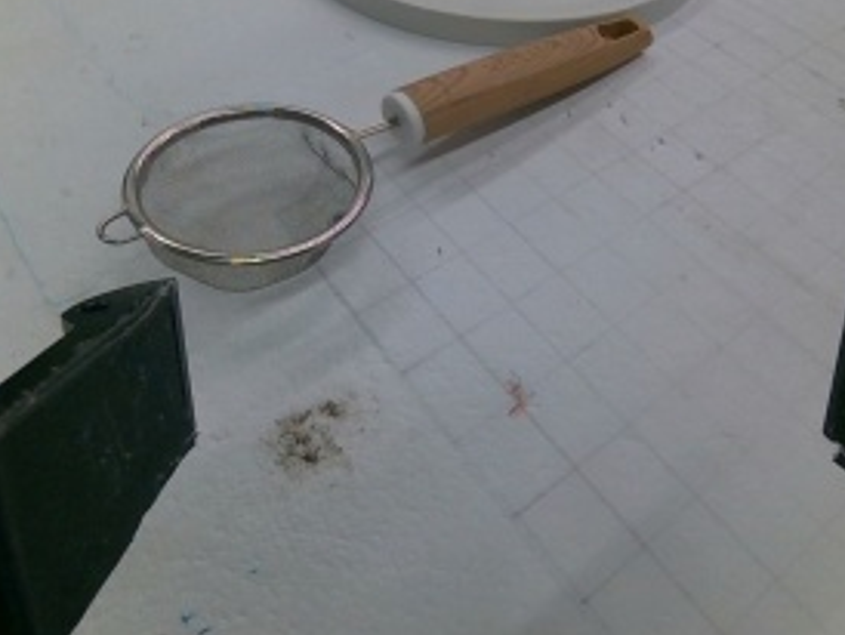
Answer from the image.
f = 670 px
> Which piece, right or left, would the handle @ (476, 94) land in if the picture were sliced top to bottom at a point between the handle and the strainer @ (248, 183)?
right
> After rotating the image 180 degrees, does the handle appear to the left of the strainer?
yes
